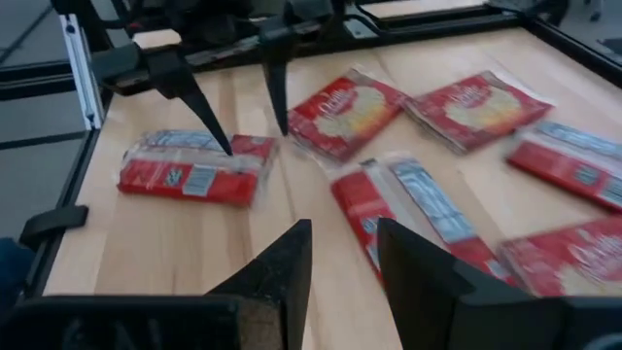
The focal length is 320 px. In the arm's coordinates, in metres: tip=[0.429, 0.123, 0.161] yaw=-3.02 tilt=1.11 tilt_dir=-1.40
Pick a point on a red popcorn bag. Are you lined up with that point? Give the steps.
Red popcorn bag: pixel (178, 164)
Spot straight below the gripper: below the image
Gap right in the image ≈ -0.170 m
Gap up in the image ≈ 0.183 m
Image right, in the arm's axes = (cos(yaw), sin(yaw)) = (cos(-3.02), sin(-3.02)) = (-0.993, -0.121)
Image up, in the arm's axes = (-sin(yaw), cos(yaw)) = (0.121, -0.993)
Move = gap right × image right + gap up × image up = -0.170 × (-0.993, -0.121) + 0.183 × (0.121, -0.993) = (0.191, -0.161) m
Goal = tip + move = (0.429, 0.123) + (0.191, -0.161) = (0.620, -0.038) m
Distance to move = √(0.191² + (-0.161)²) = 0.250 m
Lined up (within 0.02 m)? 0.250 ≥ 0.02, so no
